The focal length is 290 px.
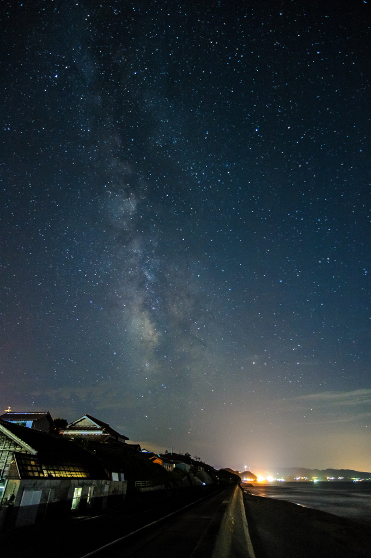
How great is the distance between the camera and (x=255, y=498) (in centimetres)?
6025

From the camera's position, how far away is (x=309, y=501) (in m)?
71.0

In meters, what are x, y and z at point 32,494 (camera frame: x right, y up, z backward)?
(-9.50, -13.37, -18.12)

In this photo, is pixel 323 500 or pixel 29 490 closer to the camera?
pixel 29 490

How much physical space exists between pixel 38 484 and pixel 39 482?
0.29 ft

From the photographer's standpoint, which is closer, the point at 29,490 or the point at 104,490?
the point at 29,490

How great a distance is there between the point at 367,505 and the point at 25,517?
7915cm

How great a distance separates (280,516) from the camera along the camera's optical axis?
32.7 m

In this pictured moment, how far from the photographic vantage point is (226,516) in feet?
75.2

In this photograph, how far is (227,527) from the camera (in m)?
19.4

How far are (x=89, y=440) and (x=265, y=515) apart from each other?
31.2 metres

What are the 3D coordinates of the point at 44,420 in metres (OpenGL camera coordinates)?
(-24.41, -24.46, -50.53)

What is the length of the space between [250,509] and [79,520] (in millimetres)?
30219

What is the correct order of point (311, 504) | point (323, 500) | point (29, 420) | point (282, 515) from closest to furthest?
point (282, 515) → point (29, 420) → point (311, 504) → point (323, 500)

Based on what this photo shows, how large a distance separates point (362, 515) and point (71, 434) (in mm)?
50856

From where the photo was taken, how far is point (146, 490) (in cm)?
4203

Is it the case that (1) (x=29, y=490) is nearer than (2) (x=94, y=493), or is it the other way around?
(1) (x=29, y=490)

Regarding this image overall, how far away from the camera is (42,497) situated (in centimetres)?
1878

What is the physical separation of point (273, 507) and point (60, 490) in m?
35.9

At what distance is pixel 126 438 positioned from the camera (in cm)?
6338

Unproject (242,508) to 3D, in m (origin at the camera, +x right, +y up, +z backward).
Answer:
(7.55, -30.54, -38.94)

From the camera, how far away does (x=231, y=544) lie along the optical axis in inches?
628

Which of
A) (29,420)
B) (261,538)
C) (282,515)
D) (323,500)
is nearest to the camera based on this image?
(261,538)
